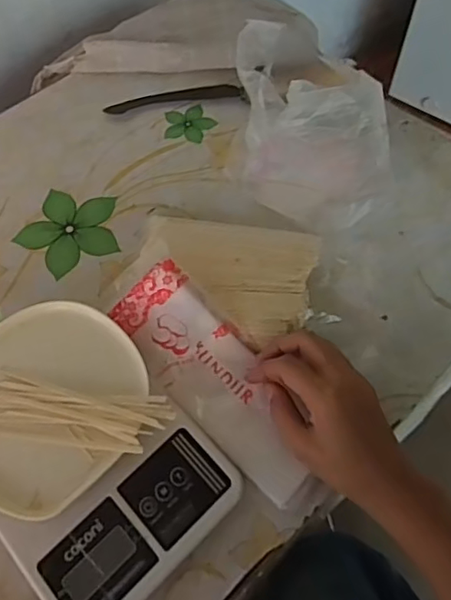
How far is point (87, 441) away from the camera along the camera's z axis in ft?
1.487

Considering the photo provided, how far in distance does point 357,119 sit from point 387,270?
0.139 meters

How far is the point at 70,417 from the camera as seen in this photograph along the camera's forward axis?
0.456 m

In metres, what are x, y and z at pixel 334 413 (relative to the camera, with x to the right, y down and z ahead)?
(0.071, 0.075, 0.446)

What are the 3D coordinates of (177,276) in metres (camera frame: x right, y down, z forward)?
(-0.044, -0.023, 0.504)

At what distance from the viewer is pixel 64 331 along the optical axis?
487mm

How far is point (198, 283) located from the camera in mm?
516

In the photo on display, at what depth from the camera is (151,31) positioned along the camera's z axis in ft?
2.331

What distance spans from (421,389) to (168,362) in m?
0.205

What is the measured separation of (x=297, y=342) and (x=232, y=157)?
0.233 meters

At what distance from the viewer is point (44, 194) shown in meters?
0.614

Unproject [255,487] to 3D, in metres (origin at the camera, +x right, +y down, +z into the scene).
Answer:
(0.017, 0.138, 0.482)

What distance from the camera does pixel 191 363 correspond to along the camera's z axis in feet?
1.618

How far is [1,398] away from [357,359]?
0.295m

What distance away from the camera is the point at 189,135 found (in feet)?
2.177

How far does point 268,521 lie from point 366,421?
104 mm

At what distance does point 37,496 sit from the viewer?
1.431 ft
